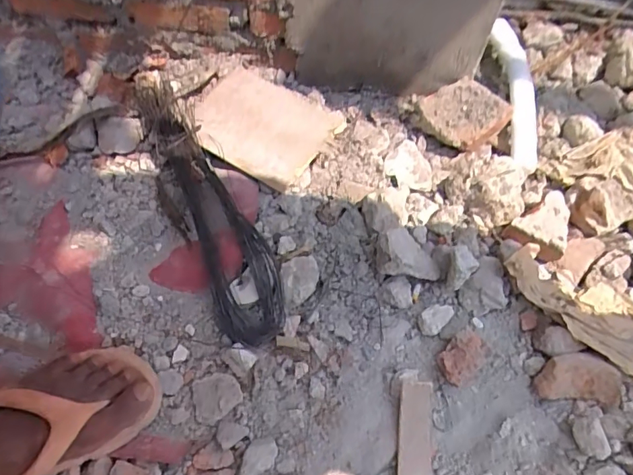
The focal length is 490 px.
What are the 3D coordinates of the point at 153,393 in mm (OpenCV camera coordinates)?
(-166, 159, 499)

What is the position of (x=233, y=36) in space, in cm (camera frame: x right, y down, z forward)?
(-12.7, -30.7, 75.0)

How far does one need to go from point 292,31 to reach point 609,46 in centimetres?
52.1

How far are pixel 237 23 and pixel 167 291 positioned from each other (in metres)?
0.415

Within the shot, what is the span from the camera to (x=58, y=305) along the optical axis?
558 millimetres

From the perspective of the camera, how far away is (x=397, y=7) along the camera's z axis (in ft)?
2.134

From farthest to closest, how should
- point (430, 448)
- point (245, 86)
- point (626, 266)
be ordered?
point (245, 86)
point (626, 266)
point (430, 448)

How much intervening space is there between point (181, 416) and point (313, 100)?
1.518 ft

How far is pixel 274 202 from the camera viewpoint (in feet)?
2.148

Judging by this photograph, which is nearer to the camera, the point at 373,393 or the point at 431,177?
the point at 373,393

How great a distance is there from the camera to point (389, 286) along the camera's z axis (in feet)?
1.973

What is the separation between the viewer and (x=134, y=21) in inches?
29.45

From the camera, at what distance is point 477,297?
1.945 feet

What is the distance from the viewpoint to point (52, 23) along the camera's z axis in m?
0.737

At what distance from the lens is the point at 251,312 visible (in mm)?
575

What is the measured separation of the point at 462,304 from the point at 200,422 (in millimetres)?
331

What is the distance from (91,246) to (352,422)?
0.385 metres

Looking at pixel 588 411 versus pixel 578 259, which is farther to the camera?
pixel 578 259

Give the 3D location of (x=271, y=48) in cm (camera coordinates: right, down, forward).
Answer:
(-6.8, -28.6, 73.9)

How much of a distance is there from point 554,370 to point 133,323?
0.474 m

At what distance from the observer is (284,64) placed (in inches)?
30.66

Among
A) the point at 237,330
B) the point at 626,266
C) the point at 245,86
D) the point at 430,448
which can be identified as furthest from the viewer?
the point at 245,86
